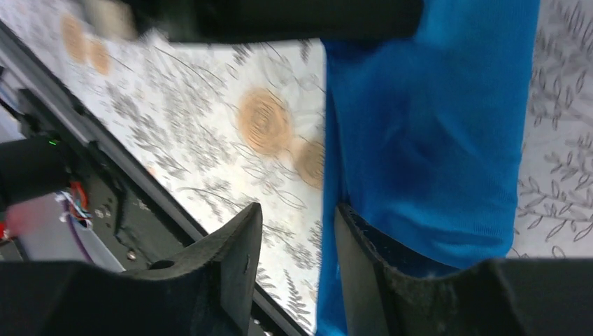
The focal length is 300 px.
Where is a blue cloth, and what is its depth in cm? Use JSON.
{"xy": [426, 92], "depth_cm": 12.4}
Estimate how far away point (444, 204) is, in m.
0.13
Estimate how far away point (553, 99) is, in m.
0.10
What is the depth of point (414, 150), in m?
0.14
